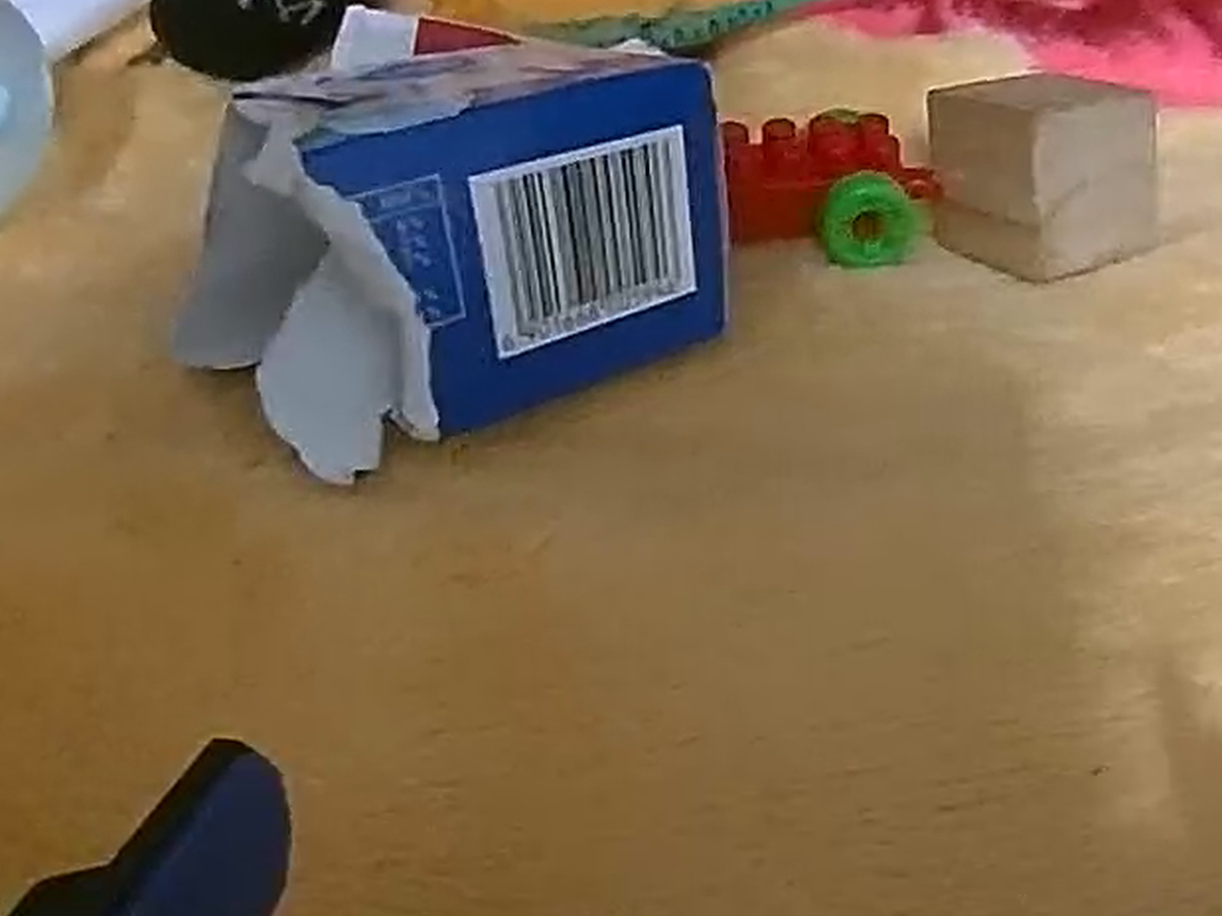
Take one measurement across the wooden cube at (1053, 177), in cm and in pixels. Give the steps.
True span ≈ 4.6 cm
Edges: (938, 182), (1159, 174)
Span in the image = √((1159 − 938)² + (182 − 174)²) = 221 px
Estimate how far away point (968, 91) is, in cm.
24.4
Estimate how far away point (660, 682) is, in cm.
15.4
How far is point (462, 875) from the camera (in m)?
0.13
